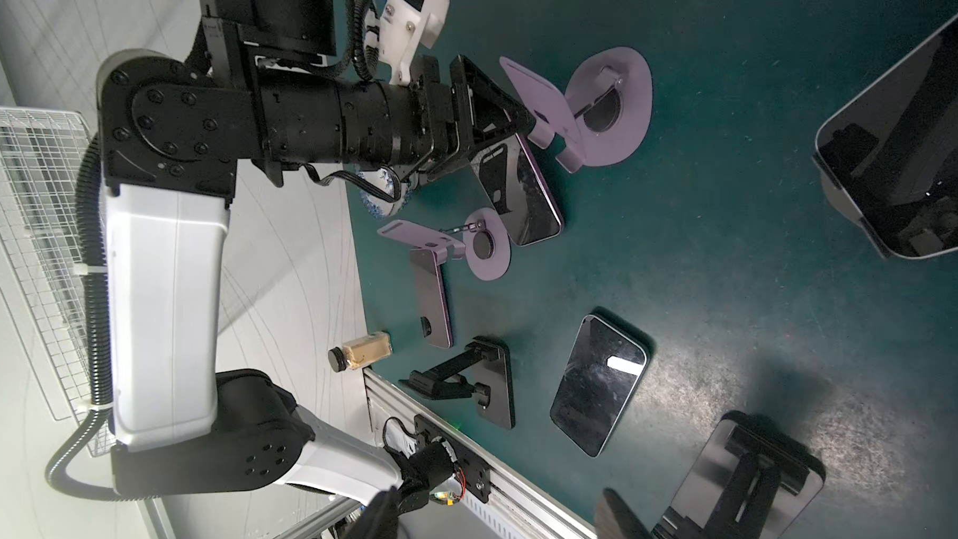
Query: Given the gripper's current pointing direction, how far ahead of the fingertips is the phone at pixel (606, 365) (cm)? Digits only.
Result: 23.4
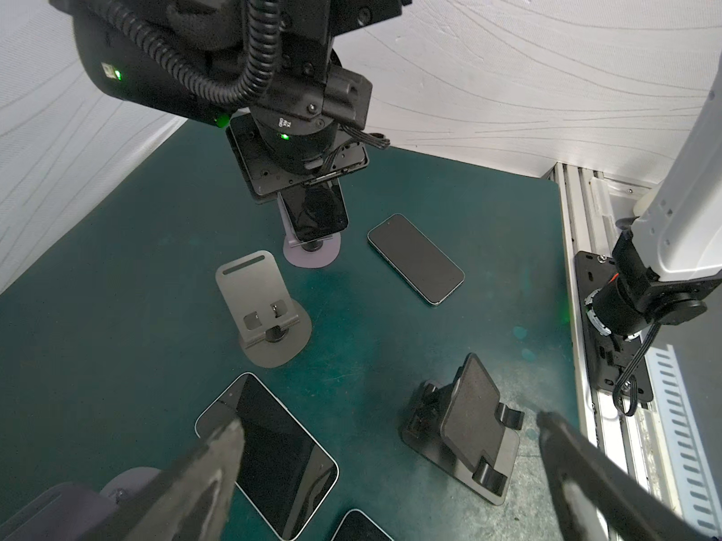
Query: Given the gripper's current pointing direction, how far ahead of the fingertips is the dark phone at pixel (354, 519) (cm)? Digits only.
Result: 8.9
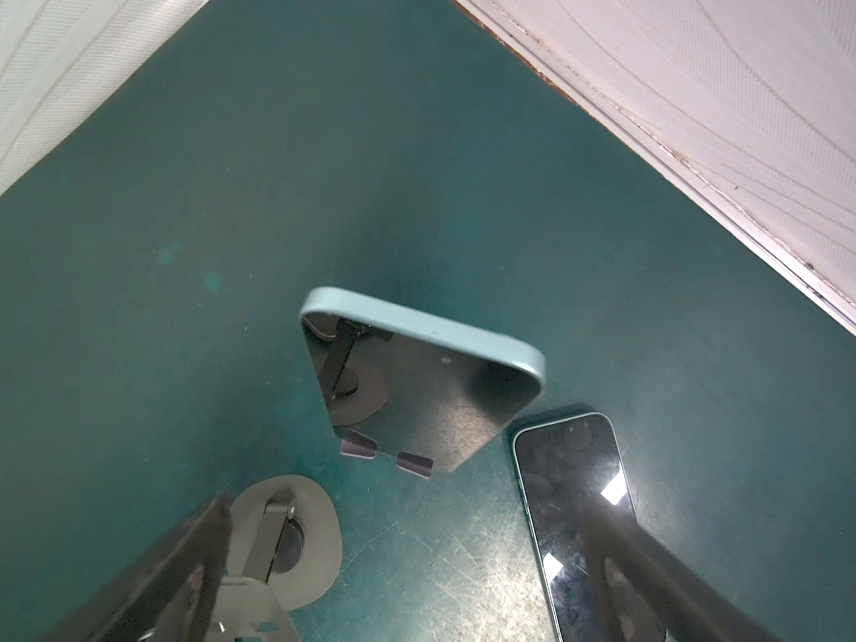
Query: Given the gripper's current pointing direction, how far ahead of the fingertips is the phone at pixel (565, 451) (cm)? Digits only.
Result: 12.9
